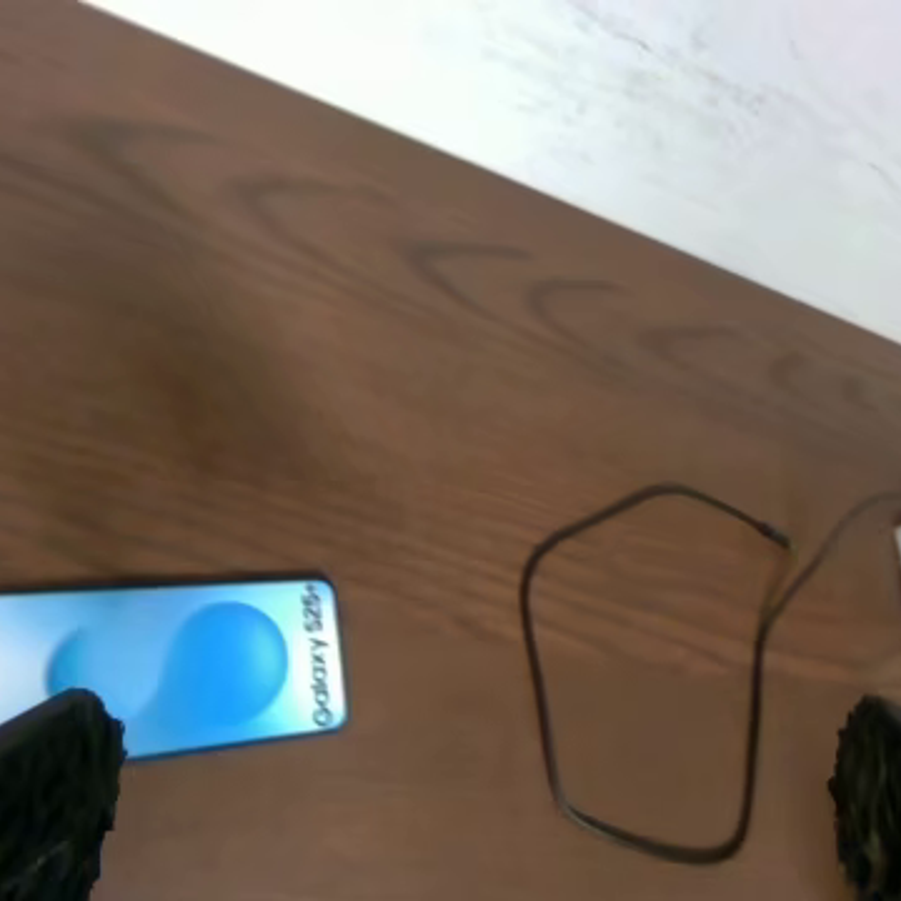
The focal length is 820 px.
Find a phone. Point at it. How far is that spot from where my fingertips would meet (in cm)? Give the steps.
Where the fingertips would meet: at (475, 739), depth ≈ 9.5 cm
Phone: at (208, 659), depth ≈ 37.1 cm
Ahead = object depth - fingertip depth = 37.1 - 9.5 = 27.6 cm
Right of the fingertips ≈ -12.5 cm
Down from the fingertips ≈ 6.1 cm
Straight-line distance = sqrt(ahead^2 + right^2 + down^2) = sqrt(27.6^2 + (-12.5)^2 + 6.1^2) = 30.9 cm
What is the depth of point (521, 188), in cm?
61.7
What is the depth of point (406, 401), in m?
0.488
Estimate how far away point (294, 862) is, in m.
0.361
